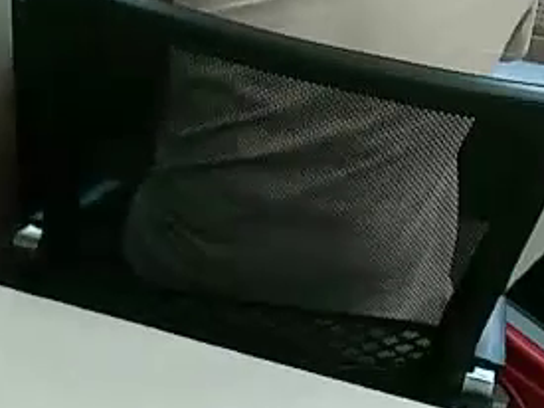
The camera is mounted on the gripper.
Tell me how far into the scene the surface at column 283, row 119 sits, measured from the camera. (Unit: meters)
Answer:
Estimated at 0.787 meters.
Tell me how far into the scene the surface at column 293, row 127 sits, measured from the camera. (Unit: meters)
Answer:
Estimated at 0.788 meters.
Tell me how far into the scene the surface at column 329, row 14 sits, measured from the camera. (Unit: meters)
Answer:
Estimated at 0.801 meters.
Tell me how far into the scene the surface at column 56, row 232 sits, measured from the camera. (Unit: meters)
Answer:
Estimated at 0.872 meters.
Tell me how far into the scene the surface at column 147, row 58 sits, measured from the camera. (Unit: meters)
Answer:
Estimated at 0.795 meters.
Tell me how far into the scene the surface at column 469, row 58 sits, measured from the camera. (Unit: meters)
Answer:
Estimated at 0.845 meters.
